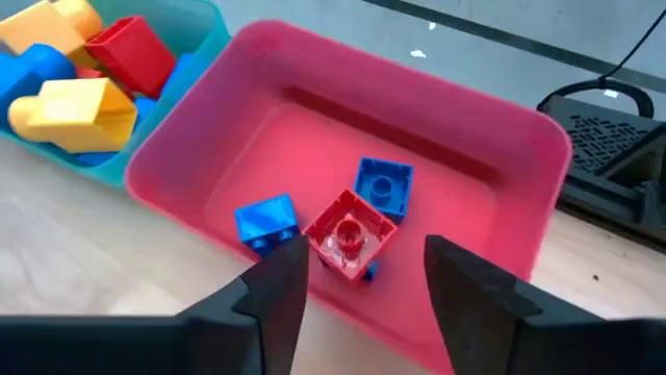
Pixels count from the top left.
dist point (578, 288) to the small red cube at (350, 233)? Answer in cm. I'd say 14cm.
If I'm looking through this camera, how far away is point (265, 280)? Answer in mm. Maybe 73mm.
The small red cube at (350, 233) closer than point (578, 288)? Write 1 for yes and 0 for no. 1
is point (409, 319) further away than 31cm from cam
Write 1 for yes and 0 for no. 0
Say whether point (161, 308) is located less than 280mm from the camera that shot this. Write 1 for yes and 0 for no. 1
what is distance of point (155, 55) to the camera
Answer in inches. 9in or so.
